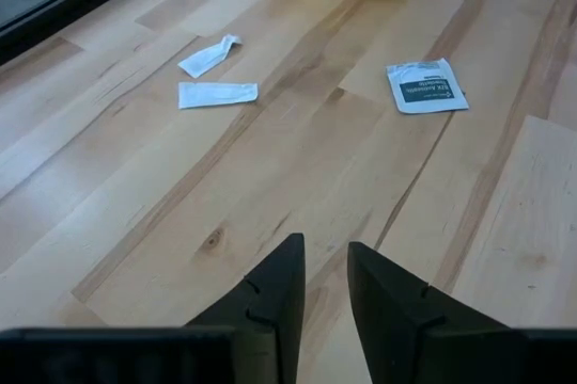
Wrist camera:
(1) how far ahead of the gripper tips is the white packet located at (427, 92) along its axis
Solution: About 17.4 centimetres, forward only.
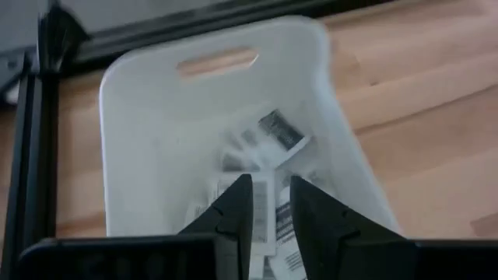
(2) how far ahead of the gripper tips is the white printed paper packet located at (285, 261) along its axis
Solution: About 3.5 centimetres, forward only.
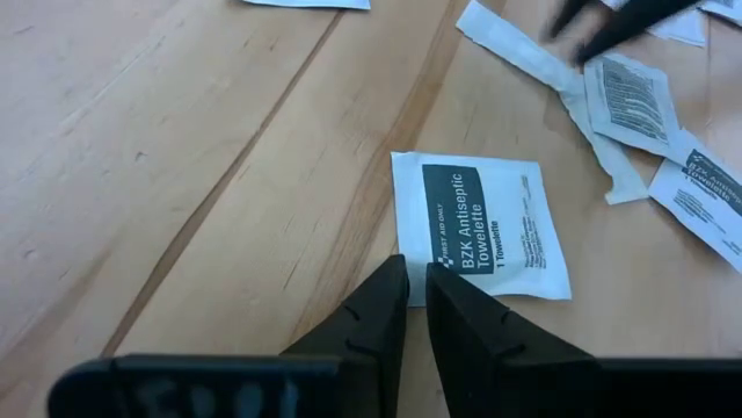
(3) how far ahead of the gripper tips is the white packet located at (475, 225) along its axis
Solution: About 1.7 centimetres, forward only.
